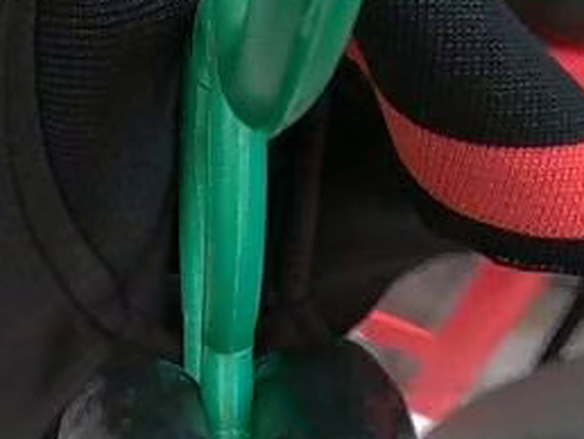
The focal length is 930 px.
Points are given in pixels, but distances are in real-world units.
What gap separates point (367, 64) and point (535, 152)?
18mm

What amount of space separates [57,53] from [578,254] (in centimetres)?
5.6

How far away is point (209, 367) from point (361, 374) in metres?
0.014

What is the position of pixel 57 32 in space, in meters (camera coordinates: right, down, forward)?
(-0.024, -0.019, 0.093)

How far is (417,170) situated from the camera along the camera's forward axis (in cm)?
9.9

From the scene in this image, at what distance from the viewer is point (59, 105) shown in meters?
0.098

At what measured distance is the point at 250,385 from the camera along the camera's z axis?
0.276ft

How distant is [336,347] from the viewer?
85 millimetres

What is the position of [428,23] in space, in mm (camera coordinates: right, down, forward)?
(12, -18, 92)

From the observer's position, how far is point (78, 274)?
110 millimetres

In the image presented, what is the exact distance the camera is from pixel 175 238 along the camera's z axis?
104 millimetres

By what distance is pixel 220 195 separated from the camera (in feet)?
0.269

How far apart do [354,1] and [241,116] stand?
1.6cm

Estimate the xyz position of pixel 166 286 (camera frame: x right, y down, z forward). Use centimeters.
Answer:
(-1.5, 0.8, 11.0)

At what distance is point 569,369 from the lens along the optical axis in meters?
0.451

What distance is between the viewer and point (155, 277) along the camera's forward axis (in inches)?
4.29
